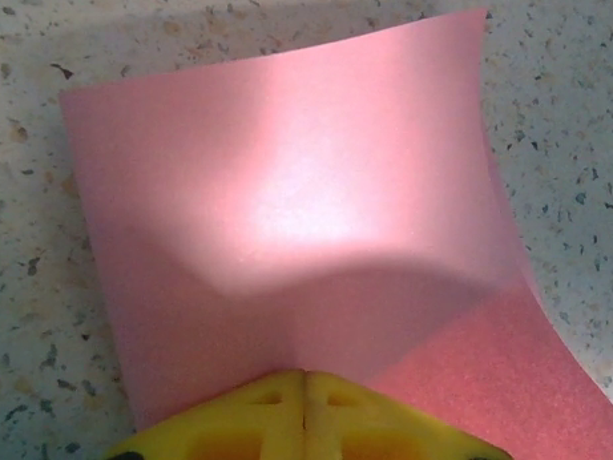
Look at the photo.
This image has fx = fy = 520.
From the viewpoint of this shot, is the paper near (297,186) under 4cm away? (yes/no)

No

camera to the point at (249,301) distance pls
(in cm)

Maybe 9.4cm.

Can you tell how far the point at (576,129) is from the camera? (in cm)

It's about 14.2cm away.

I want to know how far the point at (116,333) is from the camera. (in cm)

It's about 8.3cm away.

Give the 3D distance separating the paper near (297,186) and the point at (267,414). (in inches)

~1.7in

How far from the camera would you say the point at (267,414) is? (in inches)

I'd say 3.0in.

